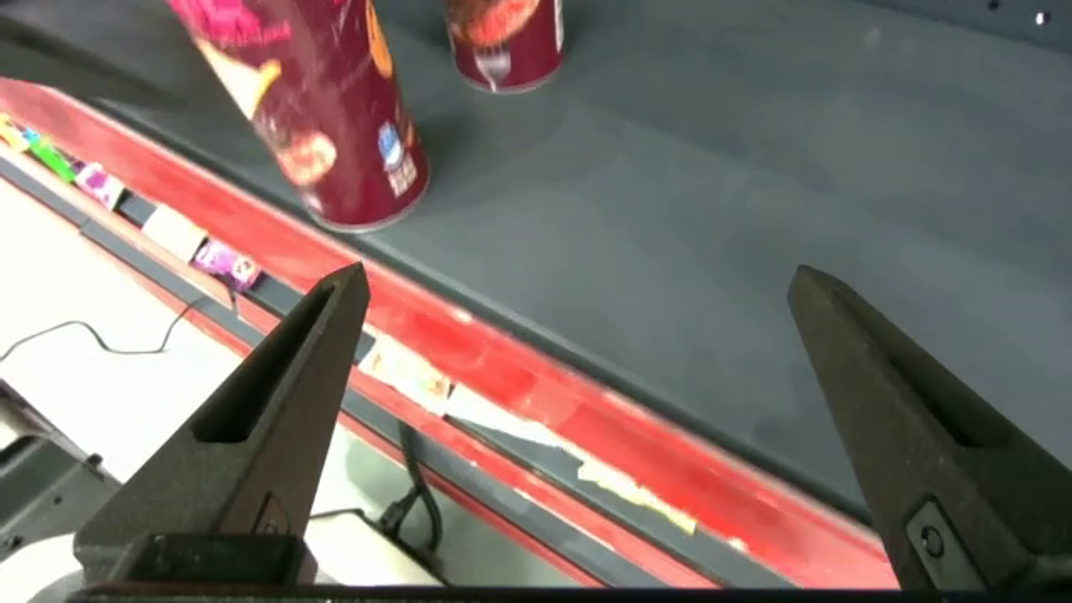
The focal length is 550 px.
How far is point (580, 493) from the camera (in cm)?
60.5
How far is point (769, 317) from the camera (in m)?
0.234
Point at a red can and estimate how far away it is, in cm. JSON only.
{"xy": [295, 52], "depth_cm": 17.9}
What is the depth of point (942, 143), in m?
0.276
